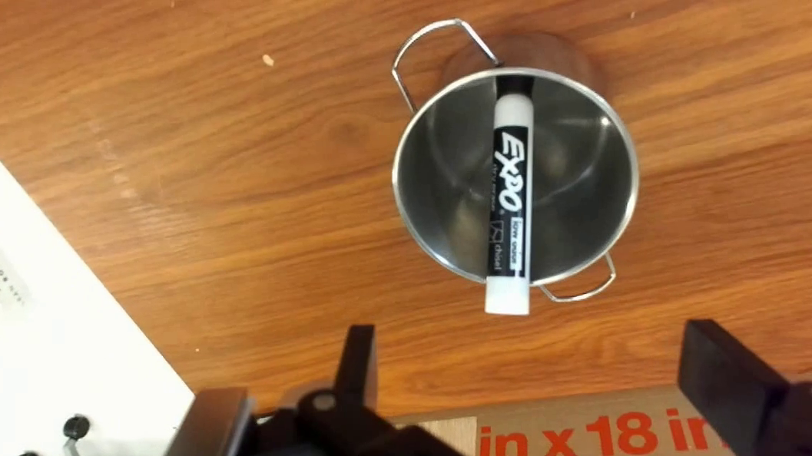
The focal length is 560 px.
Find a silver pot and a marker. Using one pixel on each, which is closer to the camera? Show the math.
Silver pot: pixel (584, 160), depth ≈ 26.4 cm
Marker: pixel (510, 221), depth ≈ 22.0 cm
Depths: 22.0 < 26.4
Closer: marker
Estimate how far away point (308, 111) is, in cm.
30.7
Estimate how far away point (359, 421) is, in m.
0.108
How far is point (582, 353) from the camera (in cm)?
37.4
